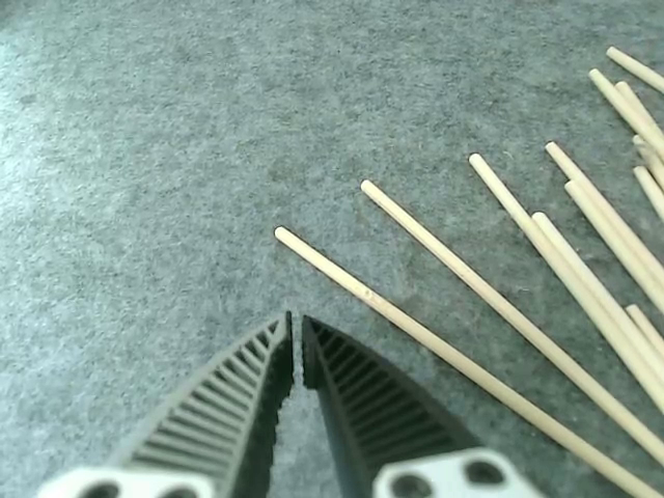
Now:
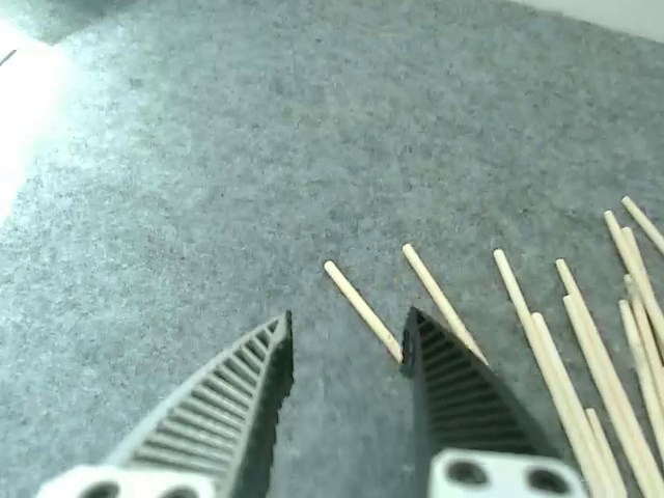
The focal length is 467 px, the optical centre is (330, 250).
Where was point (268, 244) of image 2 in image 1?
[207, 230]
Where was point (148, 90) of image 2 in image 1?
[43, 103]
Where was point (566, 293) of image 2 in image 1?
[568, 179]
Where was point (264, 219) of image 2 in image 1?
[197, 204]
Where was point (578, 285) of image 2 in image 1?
[579, 167]
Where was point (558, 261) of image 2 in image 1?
[549, 146]
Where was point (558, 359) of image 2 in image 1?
[577, 259]
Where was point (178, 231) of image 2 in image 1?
[105, 247]
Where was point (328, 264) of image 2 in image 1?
[279, 231]
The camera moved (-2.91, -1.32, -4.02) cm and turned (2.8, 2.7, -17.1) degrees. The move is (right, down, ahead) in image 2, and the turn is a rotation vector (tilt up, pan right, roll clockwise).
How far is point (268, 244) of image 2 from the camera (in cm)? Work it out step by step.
Same point in image 1: (207, 230)
Lens distortion: small
Without the rotation = (207, 230) rotated by (-2.8, -2.7, 17.1) degrees = (192, 213)
Parallax in x = 192 - 268 = -76 px
Pixels from centre = 192 - 330 = -138 px
Depth = (focal length × move right - pixels from centre × move ahead) / parallax = (467 × (-2.91) - (-138) × (-4.02)) / (-76) = (-1358.97 - 554.76) / (-76) = -1913.73 / (-76) = 25.2 cm
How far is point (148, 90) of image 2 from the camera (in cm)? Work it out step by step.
Same point in image 1: (43, 103)
Lens distortion: small
Without the rotation = (43, 103) rotated by (-2.8, -2.7, 17.1) degrees = (72, 42)
Parallax in x = 72 - 148 = -76 px
Pixels from centre = 72 - 330 = -258 px
Depth = (focal length × move right - pixels from centre × move ahead) / parallax = (467 × (-2.91) - (-258) × (-4.02)) / (-76) = (-1358.97 - 1037.16) / (-76) = -2396.13 / (-76) = 31.5 cm
